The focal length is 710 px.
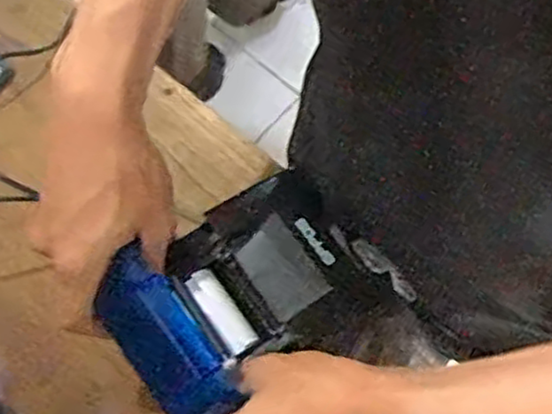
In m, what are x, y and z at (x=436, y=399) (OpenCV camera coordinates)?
(0.078, 0.093, 0.331)

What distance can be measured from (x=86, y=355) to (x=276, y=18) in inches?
38.44

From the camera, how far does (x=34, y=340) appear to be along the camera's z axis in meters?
0.516

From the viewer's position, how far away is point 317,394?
1.197 feet

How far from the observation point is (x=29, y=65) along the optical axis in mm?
573

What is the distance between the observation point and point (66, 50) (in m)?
0.384

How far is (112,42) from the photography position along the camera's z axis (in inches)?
14.55

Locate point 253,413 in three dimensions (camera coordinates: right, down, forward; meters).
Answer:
(-0.011, 0.109, 0.367)

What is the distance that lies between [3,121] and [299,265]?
0.917ft

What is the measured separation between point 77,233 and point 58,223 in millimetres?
14

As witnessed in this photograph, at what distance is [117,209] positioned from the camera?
0.385m

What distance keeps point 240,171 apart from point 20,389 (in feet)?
0.728

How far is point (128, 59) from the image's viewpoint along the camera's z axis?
1.217 feet

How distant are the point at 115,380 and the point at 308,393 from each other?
0.618ft

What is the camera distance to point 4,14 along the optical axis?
0.606 m

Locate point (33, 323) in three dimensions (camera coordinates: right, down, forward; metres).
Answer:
(-0.173, 0.084, 0.520)

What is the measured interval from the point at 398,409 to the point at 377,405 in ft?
0.038

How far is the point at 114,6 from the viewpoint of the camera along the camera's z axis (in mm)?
366
